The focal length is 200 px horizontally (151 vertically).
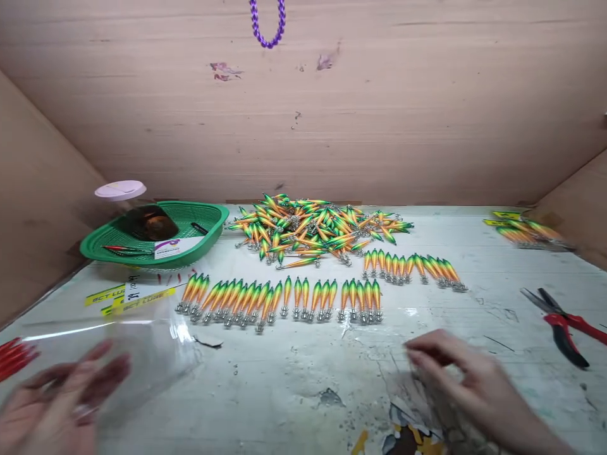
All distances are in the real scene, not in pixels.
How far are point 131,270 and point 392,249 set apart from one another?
625 mm

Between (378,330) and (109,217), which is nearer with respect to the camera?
(378,330)

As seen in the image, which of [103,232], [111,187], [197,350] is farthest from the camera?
[103,232]

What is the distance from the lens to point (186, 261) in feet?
1.398

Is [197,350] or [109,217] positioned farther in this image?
[109,217]

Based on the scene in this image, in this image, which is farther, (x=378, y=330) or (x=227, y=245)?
(x=227, y=245)

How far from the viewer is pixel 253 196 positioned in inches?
21.47

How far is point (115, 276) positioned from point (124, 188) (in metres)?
0.262

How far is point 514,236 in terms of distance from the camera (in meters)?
0.560

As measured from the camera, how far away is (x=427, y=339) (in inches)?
9.58

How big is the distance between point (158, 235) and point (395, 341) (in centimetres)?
61.8

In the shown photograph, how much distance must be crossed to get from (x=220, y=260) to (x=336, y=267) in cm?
27.5

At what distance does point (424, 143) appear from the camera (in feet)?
1.441

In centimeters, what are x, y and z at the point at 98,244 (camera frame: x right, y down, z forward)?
(-47.3, 5.3, 44.5)

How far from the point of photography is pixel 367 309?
367 millimetres

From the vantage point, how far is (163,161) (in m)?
0.485

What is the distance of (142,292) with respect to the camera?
399 millimetres

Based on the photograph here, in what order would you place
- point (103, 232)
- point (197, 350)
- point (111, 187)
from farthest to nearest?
point (103, 232)
point (111, 187)
point (197, 350)

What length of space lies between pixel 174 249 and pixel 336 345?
17.01 inches

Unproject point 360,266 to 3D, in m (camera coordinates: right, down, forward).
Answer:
(0.128, 0.117, 0.455)

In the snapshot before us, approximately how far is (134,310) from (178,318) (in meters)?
0.095

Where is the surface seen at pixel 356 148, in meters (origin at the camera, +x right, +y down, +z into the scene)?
(0.117, -0.231, 0.445)

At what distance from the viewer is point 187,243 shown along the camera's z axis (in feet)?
1.599
